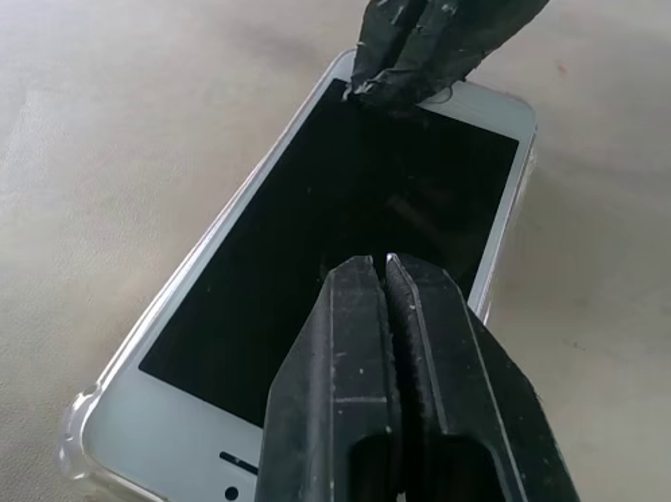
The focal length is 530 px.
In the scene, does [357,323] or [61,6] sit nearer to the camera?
[357,323]

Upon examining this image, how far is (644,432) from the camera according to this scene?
0.10 metres

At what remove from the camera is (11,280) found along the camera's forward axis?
110mm

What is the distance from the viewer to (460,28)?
108mm

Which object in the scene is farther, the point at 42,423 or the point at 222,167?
the point at 222,167

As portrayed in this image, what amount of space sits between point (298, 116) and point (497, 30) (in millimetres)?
50

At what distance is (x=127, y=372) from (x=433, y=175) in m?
0.08

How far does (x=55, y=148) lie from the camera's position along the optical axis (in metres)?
0.13

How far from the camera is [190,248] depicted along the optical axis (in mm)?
119

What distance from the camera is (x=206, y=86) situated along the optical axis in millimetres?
153

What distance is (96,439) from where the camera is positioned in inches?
3.24

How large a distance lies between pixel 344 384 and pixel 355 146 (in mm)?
86

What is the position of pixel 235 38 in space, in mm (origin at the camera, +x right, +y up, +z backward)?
(-32, 67, -167)

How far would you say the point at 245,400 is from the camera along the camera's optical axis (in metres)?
0.09

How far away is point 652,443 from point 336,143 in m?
0.09

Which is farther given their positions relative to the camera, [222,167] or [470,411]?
[222,167]

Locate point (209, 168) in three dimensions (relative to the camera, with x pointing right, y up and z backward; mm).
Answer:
(-32, 21, -134)
